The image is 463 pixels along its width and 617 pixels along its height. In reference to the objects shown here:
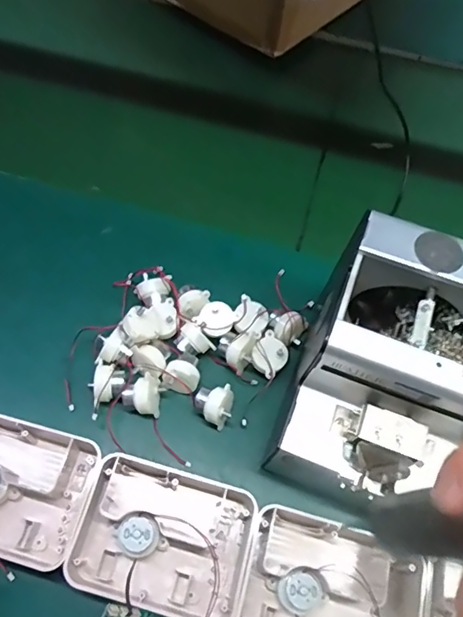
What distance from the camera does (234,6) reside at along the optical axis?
0.682m

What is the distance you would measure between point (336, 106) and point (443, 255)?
0.398 m

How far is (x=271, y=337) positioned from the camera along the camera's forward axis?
0.444 meters

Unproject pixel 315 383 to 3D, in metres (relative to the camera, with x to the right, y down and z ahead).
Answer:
(0.063, 0.058, 0.366)

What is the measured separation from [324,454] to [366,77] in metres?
0.525

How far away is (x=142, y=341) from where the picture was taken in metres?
0.421

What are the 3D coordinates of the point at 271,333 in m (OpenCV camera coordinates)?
(0.036, 0.025, 0.447)

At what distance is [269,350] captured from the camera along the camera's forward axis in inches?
17.22

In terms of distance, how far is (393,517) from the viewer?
9.55 inches

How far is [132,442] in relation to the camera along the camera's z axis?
1.383 feet

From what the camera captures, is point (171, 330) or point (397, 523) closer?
point (397, 523)

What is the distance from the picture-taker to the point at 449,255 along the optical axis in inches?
13.91

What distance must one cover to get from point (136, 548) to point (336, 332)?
0.213 metres

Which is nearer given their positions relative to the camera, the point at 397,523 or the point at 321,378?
the point at 397,523

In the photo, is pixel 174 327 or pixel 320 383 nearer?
pixel 320 383

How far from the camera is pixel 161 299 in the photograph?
456 millimetres

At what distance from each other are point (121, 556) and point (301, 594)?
14.0 cm

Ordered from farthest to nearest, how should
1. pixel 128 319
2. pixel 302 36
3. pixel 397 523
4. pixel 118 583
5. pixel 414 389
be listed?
1. pixel 302 36
2. pixel 128 319
3. pixel 118 583
4. pixel 414 389
5. pixel 397 523

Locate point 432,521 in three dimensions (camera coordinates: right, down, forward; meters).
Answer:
(0.096, 0.102, 0.230)

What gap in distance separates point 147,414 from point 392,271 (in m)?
0.228

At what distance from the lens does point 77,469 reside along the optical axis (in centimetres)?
39.3

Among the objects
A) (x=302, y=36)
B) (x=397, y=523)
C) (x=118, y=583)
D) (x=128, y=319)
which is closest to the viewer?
(x=397, y=523)

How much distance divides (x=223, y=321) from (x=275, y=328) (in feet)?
0.160
